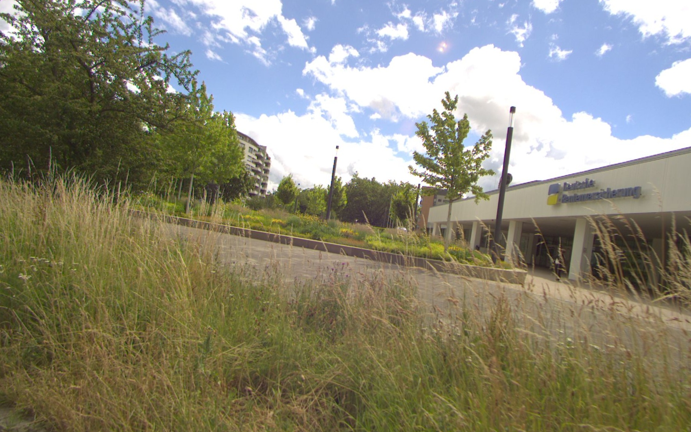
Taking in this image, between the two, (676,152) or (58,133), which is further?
(676,152)

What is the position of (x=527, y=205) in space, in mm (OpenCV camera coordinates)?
(13234, -723, 29008)

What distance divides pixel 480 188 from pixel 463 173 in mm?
1074

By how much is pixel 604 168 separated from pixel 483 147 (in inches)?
412

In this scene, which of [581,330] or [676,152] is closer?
[581,330]

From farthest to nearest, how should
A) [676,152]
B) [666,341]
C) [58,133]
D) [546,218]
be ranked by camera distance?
[546,218]
[676,152]
[58,133]
[666,341]

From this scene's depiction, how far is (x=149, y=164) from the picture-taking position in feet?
37.4

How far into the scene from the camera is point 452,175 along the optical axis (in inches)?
593

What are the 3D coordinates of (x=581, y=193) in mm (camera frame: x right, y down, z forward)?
(13255, -1191, 22347)

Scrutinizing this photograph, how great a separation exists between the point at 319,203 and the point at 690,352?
180 ft

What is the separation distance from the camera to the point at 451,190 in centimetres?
1394

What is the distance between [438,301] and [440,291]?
1.42 meters

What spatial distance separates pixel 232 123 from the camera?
27574mm

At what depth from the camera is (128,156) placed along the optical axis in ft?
40.2

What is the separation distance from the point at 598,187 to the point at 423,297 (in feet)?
58.1

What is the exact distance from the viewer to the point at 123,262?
460 cm

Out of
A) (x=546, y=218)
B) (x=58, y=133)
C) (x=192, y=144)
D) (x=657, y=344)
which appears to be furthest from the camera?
(x=546, y=218)

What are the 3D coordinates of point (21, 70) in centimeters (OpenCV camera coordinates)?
(-840, -363, 1055)

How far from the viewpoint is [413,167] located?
16.0 meters

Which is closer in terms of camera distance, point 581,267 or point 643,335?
point 643,335

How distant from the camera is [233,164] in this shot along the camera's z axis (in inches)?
1067

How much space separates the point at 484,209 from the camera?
38134 mm

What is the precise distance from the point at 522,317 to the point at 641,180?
14896mm
